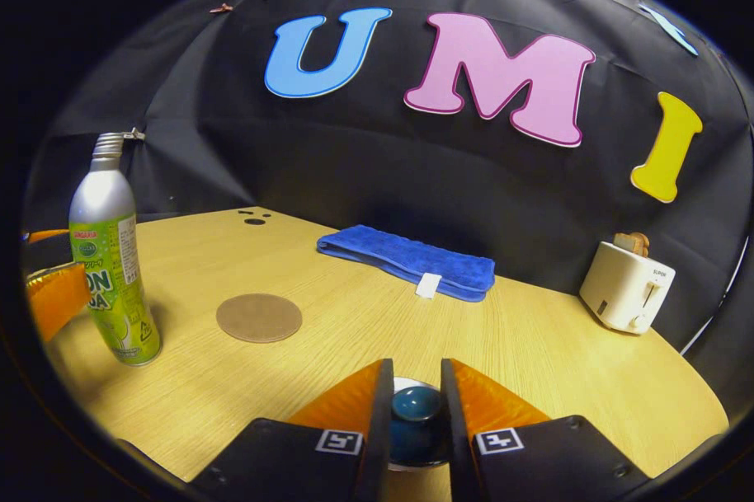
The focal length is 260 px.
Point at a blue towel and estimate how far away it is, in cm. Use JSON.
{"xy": [409, 262], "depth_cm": 52.4}
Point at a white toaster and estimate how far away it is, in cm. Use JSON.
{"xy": [626, 295], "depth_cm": 38.7}
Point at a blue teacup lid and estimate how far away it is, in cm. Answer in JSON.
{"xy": [416, 422], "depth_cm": 9.3}
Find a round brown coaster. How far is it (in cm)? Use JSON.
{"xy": [258, 318], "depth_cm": 24.0}
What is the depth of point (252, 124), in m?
0.604
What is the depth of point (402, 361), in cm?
24.5
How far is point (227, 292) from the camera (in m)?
0.269
